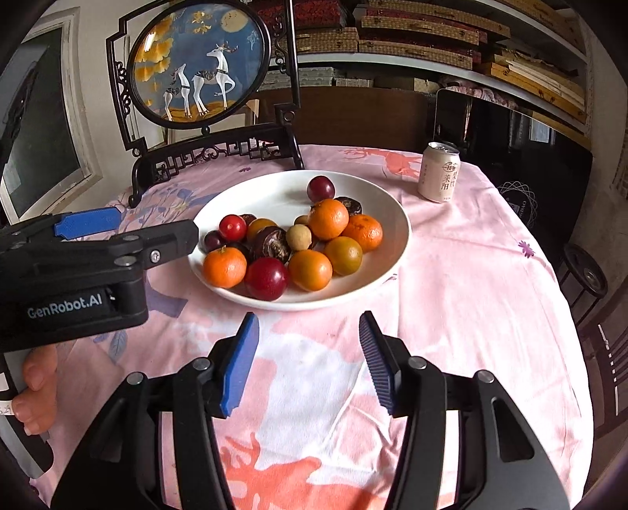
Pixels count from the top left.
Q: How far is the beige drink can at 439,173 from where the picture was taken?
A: 321 mm
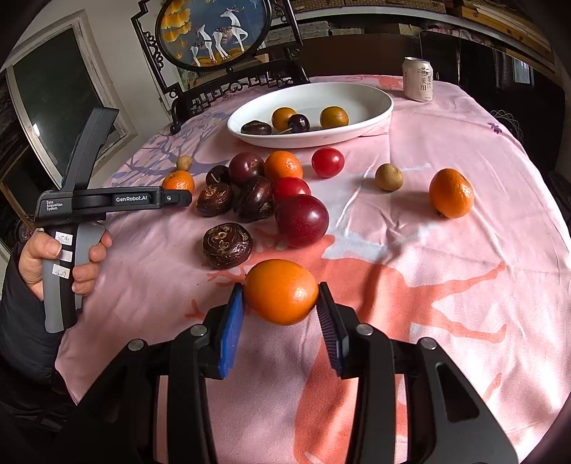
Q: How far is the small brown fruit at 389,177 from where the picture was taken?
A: 169 mm
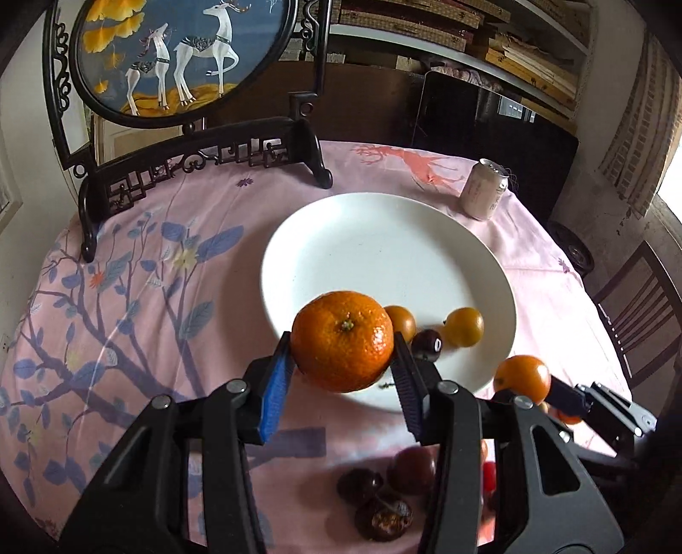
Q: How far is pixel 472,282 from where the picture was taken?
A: 275 mm
